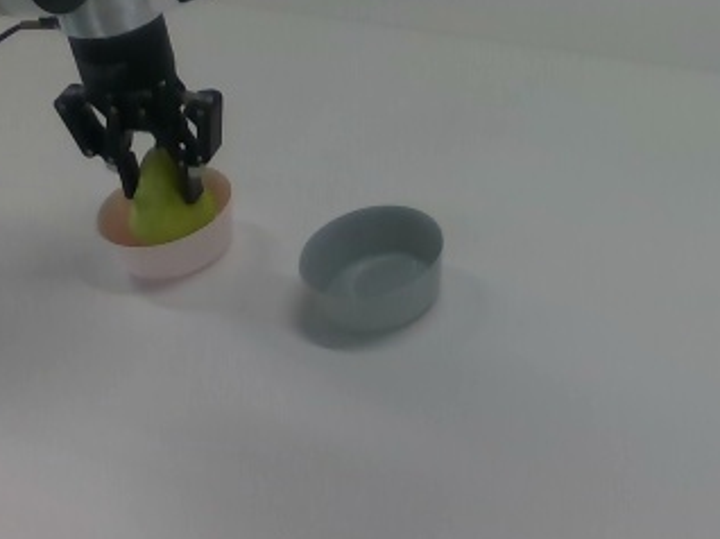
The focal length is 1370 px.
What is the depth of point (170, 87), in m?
1.110
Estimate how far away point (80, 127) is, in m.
1.149
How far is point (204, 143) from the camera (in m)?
1.127
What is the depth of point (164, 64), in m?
1.100
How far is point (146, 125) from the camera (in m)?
1.124
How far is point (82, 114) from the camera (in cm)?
115.0
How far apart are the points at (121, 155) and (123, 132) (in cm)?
2.4
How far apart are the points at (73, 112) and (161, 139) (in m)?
0.081
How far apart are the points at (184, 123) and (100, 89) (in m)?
0.086
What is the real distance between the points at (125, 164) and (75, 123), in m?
0.055
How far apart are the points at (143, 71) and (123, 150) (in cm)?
11.4
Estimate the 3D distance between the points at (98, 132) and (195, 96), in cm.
11.6
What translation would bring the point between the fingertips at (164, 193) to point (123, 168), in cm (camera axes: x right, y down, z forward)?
-3.0, -2.2, -1.8
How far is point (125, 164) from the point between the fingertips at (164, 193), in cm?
4.2
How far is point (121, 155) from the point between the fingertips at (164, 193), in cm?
5.0
